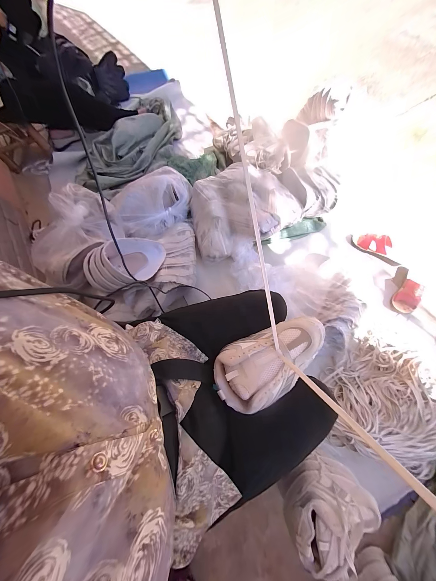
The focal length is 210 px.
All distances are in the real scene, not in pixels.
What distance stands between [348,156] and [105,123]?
137.4cm

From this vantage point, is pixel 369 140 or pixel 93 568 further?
pixel 369 140

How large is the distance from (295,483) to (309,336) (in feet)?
1.070

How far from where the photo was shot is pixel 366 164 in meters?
1.040

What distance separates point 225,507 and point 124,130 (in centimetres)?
159.8

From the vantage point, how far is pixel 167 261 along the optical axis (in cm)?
79.2

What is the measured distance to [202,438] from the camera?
296 mm

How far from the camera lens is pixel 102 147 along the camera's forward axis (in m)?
1.212

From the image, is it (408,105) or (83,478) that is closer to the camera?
(83,478)

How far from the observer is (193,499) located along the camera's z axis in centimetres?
28.3

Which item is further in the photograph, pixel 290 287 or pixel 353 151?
pixel 353 151

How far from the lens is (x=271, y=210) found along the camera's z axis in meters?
0.877

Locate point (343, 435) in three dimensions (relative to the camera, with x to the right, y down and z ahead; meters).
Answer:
(0.396, 0.456, 0.668)

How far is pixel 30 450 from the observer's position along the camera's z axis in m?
0.127

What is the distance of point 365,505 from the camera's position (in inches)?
17.80

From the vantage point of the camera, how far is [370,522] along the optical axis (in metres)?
0.440

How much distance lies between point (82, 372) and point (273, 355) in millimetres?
305

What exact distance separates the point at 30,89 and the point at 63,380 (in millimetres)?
1658

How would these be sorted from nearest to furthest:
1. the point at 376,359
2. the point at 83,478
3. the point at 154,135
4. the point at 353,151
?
the point at 83,478 < the point at 376,359 < the point at 353,151 < the point at 154,135

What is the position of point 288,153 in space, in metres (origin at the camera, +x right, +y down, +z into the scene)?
(0.302, -0.592, 0.918)

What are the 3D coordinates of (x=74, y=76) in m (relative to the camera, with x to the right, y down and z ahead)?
(-0.741, -1.107, 1.098)

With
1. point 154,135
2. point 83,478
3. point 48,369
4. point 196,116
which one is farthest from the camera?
point 196,116

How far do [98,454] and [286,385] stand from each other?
34.7cm
